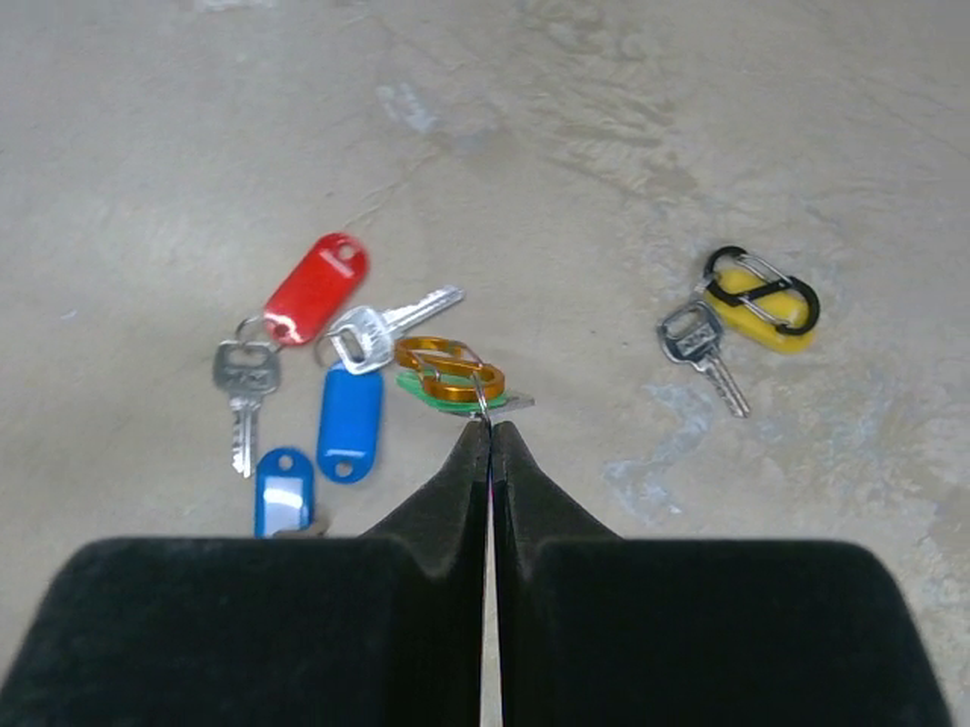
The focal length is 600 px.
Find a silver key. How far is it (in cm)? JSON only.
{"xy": [691, 332], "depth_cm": 23.8}
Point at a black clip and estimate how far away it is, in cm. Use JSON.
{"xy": [782, 280], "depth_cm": 23.5}
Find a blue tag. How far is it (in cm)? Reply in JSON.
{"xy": [352, 405], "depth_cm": 22.8}
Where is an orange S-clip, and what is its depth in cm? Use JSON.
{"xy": [440, 370], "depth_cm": 16.2}
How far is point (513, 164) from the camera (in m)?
0.231
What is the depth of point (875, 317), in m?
0.245
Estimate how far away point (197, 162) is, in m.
0.223
